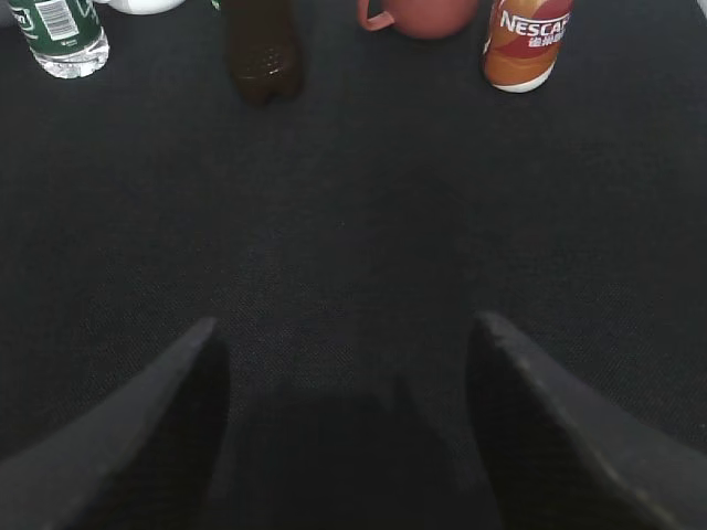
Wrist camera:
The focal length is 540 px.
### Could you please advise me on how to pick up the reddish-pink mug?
Grip it gently by its handle or around its body, and keep it upright in case there is something inside.

### Work out how far the Nescafe bottle located at (527, 42) is from the camera's viewpoint. In cm, please.
36.9

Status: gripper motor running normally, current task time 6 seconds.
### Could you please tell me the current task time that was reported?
The reported task time is 6 seconds.

### What is the distance between the camera and the spot at (349, 236)? In cm, please.
32.6

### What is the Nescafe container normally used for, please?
Holding a coffee drink

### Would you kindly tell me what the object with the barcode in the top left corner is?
It is a clear bottle with a green label.

